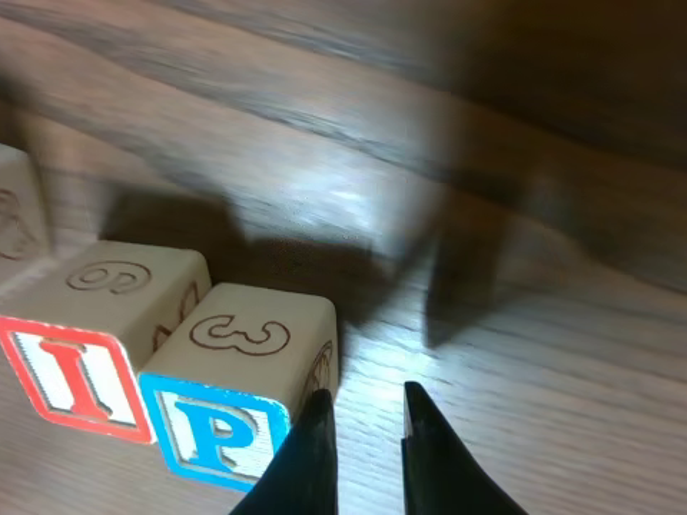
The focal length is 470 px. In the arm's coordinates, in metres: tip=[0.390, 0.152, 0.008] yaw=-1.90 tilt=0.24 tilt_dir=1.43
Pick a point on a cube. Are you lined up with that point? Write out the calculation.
Cube: at (80, 331)
Where the gripper would land: (372, 368)
Error right in the image ≈ -0.048 m
Error up in the image ≈ 0.024 m
Image right, in the arm's axes = (cos(yaw), sin(yaw)) = (cos(-1.90), sin(-1.90)) = (-0.323, -0.946)
Image up, in the arm's axes = (-sin(yaw), cos(yaw)) = (0.946, -0.323)
Move = error right * image right + error up * image up = -0.048 * (-0.323, -0.946) + 0.024 * (0.946, -0.323) = (0.038, 0.038) m
Target = tip + move = (0.390, 0.152) + (0.038, 0.038) = (0.428, 0.190) m
Distance to move = sqrt(0.038^2 + 0.038^2) = 0.054 m
Lined up (within 0.02 m)? 0.054 >= 0.02, so no
